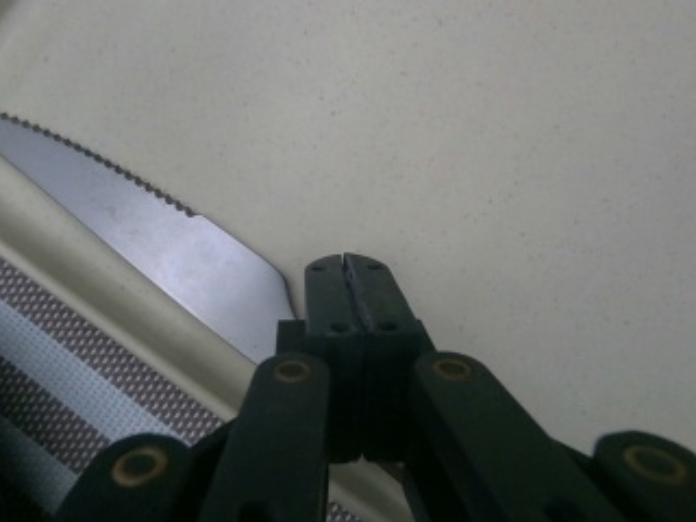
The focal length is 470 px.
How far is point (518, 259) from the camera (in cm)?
12.0
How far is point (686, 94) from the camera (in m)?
0.12
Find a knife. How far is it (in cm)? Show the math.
Position in the image: (127, 225)
Opposite edges: (102, 238), (147, 182)
Size in pixels = sqrt((147 - 102)^2 + (238 - 182)^2) = 72 px
Real size ≈ 1.8 cm
Distance = focal length * real size / size in pixels = 470 * 1.8 / 72 = 11.8 cm
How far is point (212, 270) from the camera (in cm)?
12.0
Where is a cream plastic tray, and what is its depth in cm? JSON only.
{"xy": [520, 164], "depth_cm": 12.1}
